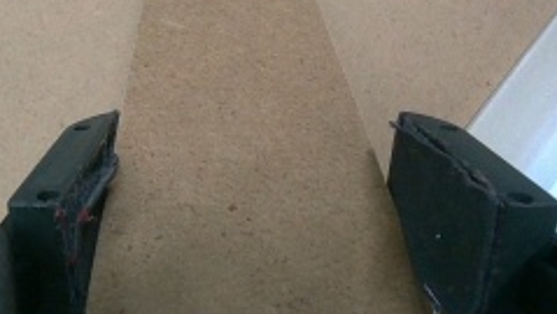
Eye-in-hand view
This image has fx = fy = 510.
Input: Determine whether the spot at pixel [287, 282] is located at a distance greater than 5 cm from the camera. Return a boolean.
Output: true
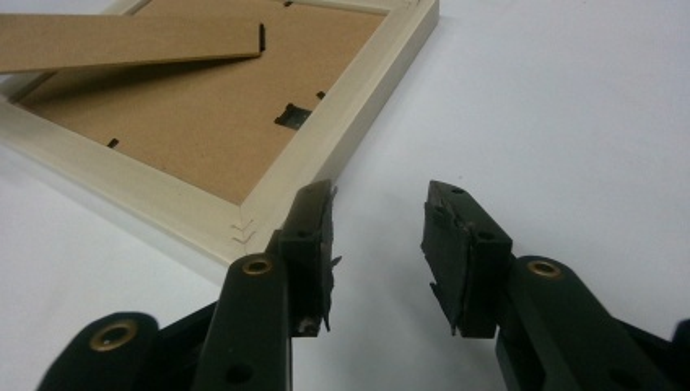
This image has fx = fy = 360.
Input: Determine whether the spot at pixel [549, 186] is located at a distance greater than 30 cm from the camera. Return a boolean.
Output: false
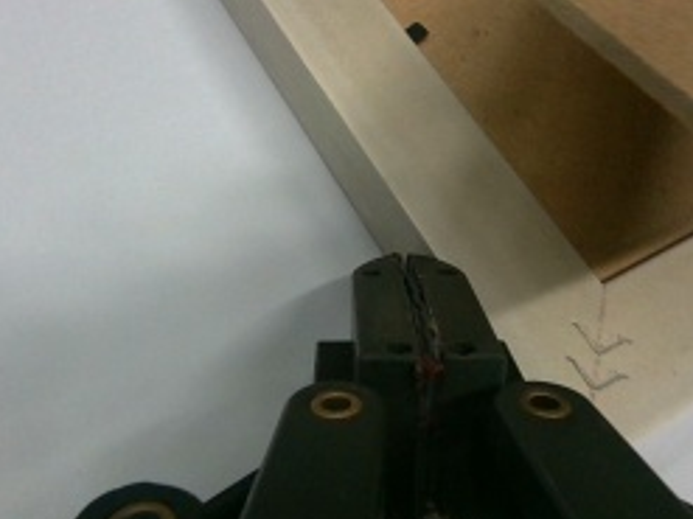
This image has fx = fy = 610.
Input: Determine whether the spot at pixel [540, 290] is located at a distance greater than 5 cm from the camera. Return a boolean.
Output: true
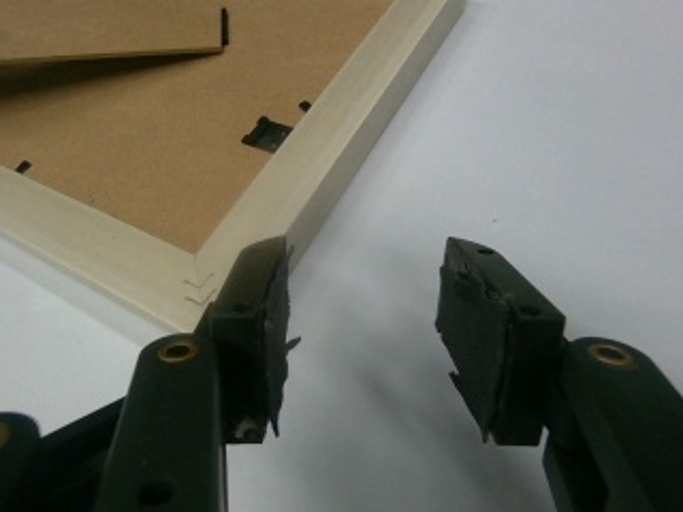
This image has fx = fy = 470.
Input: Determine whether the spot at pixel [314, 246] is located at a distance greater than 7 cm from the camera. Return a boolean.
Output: true
